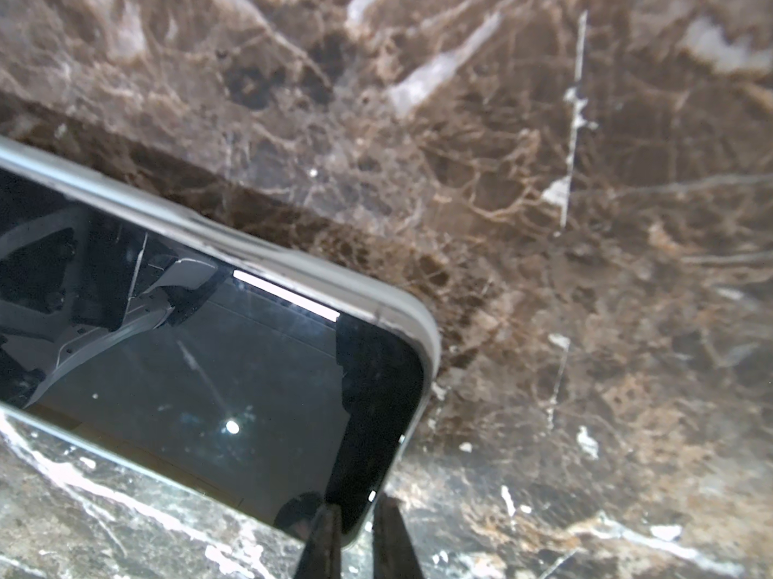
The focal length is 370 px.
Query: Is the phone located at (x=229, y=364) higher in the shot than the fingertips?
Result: yes
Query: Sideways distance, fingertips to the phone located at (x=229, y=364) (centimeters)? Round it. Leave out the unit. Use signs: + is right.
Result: -3
